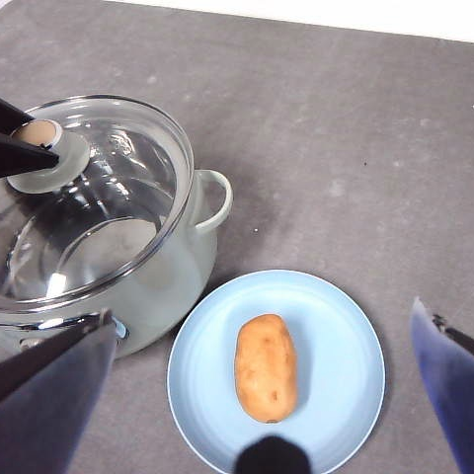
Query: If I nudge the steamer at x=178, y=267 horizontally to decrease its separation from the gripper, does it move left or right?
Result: right
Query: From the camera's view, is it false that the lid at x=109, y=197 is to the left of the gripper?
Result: no
